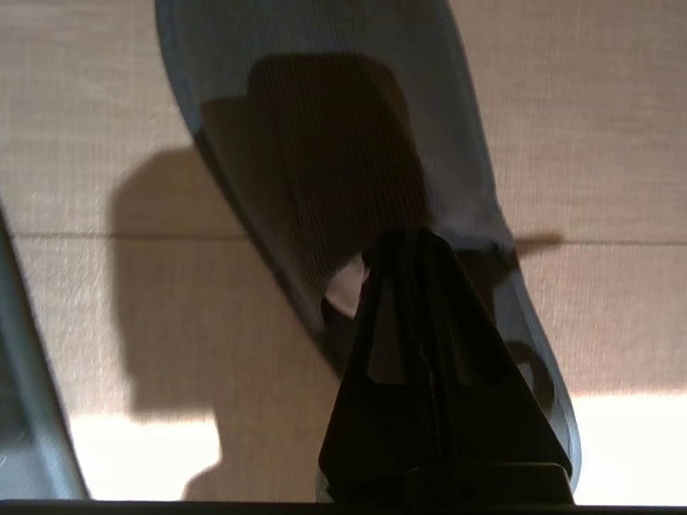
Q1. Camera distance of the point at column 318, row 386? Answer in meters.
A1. 0.20 meters.

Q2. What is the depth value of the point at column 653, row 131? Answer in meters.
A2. 0.20 meters.

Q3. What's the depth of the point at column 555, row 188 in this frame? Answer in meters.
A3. 0.20 meters.

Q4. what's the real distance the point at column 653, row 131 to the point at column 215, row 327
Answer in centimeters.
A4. 21 centimeters.

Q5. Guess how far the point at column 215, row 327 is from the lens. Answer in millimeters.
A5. 192 millimeters.

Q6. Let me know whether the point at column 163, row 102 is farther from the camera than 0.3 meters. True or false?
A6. False.

